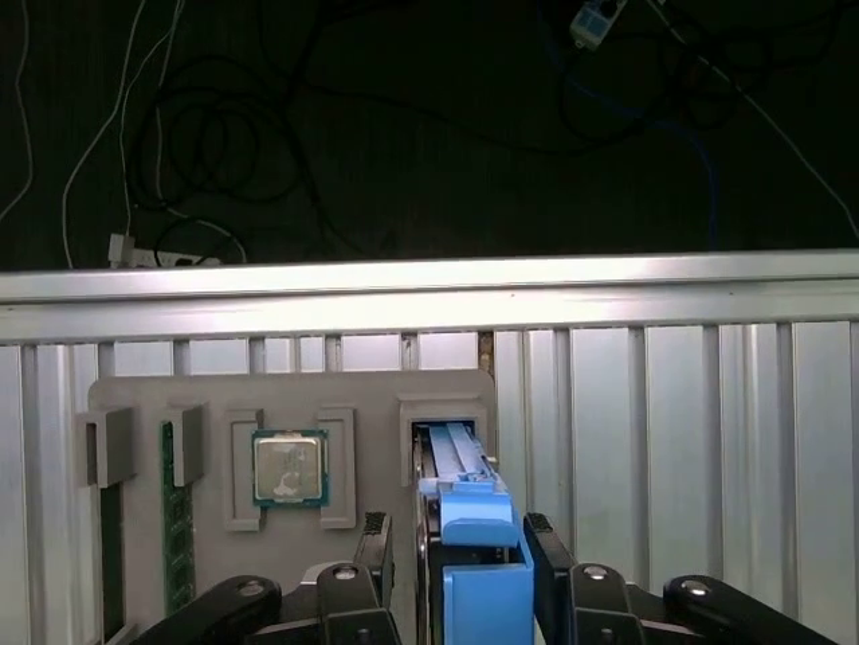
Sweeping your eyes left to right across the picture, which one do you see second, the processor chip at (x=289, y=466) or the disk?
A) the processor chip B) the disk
B)
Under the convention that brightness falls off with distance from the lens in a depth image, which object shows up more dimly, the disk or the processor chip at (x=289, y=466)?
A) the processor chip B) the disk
A)
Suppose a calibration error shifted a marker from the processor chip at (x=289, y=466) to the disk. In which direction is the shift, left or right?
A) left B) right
B)
